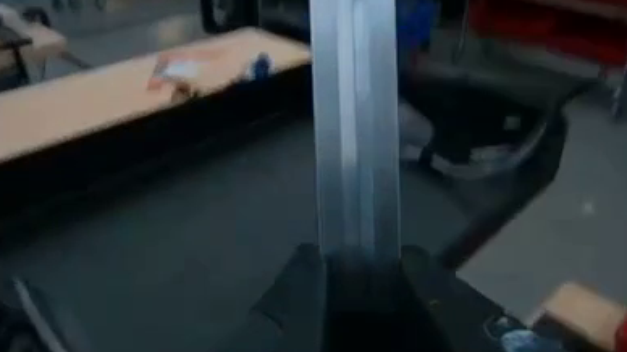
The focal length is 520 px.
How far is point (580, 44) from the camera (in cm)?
317.8
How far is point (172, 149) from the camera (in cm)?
38.1
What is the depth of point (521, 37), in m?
3.46
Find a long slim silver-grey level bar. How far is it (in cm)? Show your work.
Pixel: (351, 94)
Endpoints: (312, 71), (396, 69)
Size in the image = √((396 - 312)² + (71 - 69)²) = 84 px
Real size ≈ 1.5 cm
Depth = focal length · real size / size in the image = 520 · 1.5 / 84 = 9.3 cm
